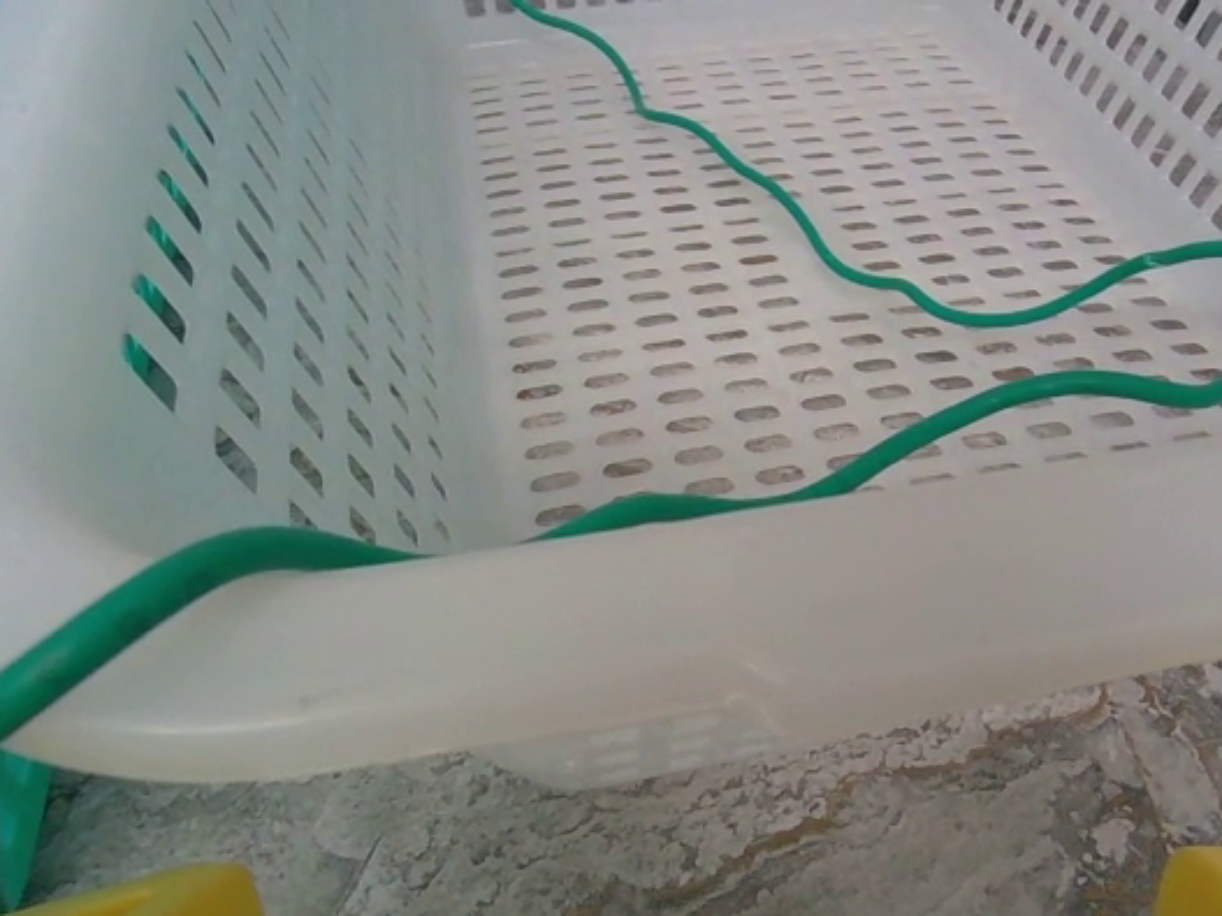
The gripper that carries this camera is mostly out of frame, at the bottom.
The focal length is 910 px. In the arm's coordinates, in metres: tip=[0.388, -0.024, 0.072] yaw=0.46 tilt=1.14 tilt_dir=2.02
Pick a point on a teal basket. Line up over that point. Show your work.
Teal basket: pixel (5, 794)
Spot straight below the gripper: (711, 900)
Gap right in the image ≈ -0.110 m
Gap up in the image ≈ 0.030 m
Image right, in the arm's axes = (cos(yaw), sin(yaw)) = (cos(0.46), sin(0.46)) = (0.896, 0.444)
Image up, in the arm's axes = (-sin(yaw), cos(yaw)) = (-0.444, 0.896)
Move = gap right · image right + gap up · image up = -0.110 · (0.896, 0.444) + 0.030 · (-0.444, 0.896) = (-0.112, -0.022) m
New position = tip + move = (0.388, -0.024) + (-0.112, -0.022) = (0.276, -0.046) m
Distance to move = √((-0.112)² + (-0.022)²) = 0.114 m
Lined up to begin with (within 0.02 m)? 0.114 ≥ 0.02, so no
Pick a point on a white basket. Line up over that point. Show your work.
White basket: pixel (478, 302)
Spot straight below the gripper: (711, 900)
Gap right in the image ≈ -0.056 m
Gap up in the image ≈ 0.164 m
Image right, in the arm's axes = (cos(yaw), sin(yaw)) = (cos(0.46), sin(0.46)) = (0.896, 0.444)
Image up, in the arm's axes = (-sin(yaw), cos(yaw)) = (-0.444, 0.896)
Move = gap right · image right + gap up · image up = -0.056 · (0.896, 0.444) + 0.164 · (-0.444, 0.896) = (-0.123, 0.122) m
New position = tip + move = (0.388, -0.024) + (-0.123, 0.122) = (0.265, 0.098) m
Distance to move = √((-0.123)² + 0.122²) = 0.173 m
Lined up to begin with (within 0.02 m)? 0.173 ≥ 0.02, so no
